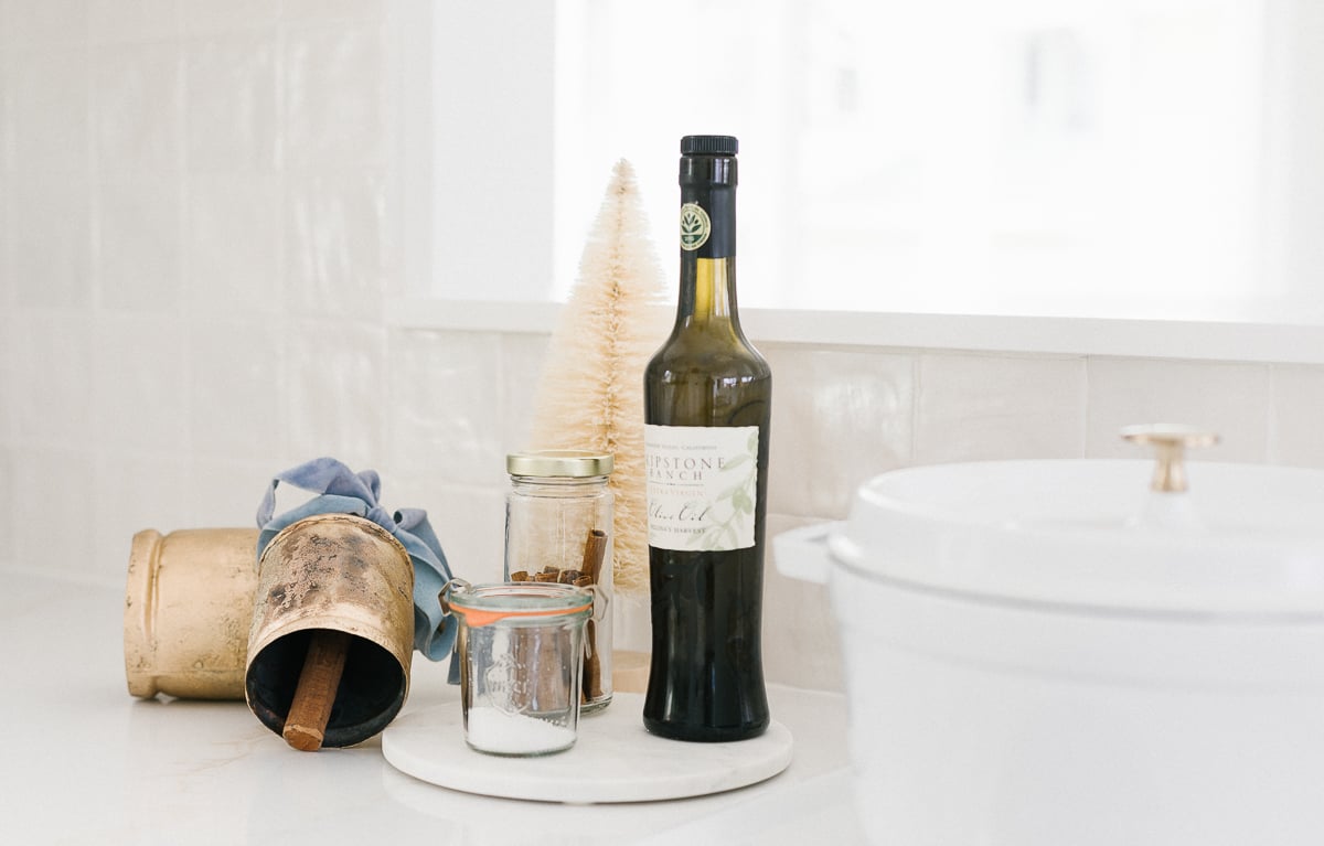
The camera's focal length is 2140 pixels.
physically larger of the dark green glass bottle at (707, 474), the glass jar with gold lid at (567, 543) = dark green glass bottle
the blue linen cloth distance from lens (cm) = 126.7
the glass jar with gold lid at (567, 543) width (cm) = 5.9
the gold brass cup on its side at (335, 601) physical width (cm) = 8.4
object length the gold brass cup on its side at (335, 601) (cm) = 12.2
